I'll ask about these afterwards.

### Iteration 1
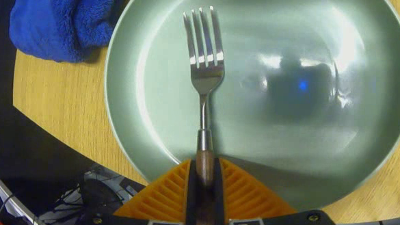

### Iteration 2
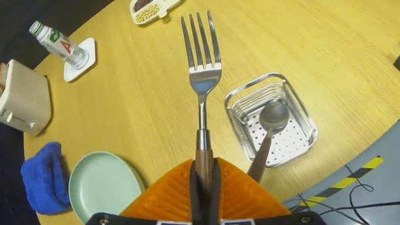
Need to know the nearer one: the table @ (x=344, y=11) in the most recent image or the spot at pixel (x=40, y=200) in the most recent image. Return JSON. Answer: {"result": "table @ (x=344, y=11) in the most recent image"}
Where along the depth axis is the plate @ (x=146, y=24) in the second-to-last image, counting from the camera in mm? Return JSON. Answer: {"result_mm": 152}
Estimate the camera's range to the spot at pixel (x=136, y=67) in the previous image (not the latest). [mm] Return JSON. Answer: {"result_mm": 166}
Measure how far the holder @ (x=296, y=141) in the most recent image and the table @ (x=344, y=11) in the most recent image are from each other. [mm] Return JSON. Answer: {"result_mm": 288}
